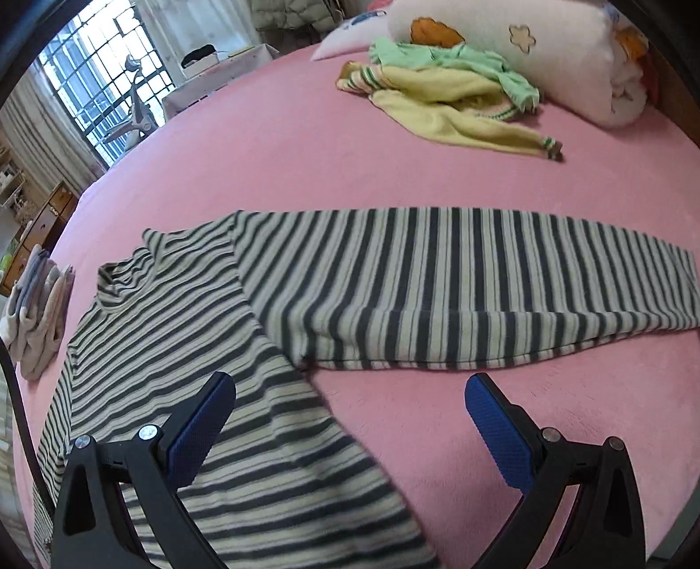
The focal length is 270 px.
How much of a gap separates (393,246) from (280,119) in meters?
0.404

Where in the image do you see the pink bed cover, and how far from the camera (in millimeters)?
[304, 165], 329 millimeters

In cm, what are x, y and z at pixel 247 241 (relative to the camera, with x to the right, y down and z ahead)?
(-10.2, -4.4, 25.8)

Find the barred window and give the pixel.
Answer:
[104, 80]

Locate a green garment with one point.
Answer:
(447, 62)

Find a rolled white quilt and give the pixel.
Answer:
(549, 49)

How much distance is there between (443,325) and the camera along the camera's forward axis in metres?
0.164

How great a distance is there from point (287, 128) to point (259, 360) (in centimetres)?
40.4

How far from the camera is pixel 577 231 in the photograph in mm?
177

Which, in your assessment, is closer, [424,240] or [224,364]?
[224,364]

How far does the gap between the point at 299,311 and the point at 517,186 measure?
0.822 feet

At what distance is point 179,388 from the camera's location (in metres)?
0.183

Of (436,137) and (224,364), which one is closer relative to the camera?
(224,364)

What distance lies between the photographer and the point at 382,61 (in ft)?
1.630

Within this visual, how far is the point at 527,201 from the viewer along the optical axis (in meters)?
0.223

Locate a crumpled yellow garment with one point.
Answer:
(456, 116)

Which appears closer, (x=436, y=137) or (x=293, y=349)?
(x=293, y=349)

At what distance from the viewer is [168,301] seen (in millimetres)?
244

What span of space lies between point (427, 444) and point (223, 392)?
4.63 inches

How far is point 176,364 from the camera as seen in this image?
0.197 m

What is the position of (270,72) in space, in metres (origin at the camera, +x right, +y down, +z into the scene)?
(-0.314, -0.856, 0.821)

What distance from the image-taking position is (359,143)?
0.336m
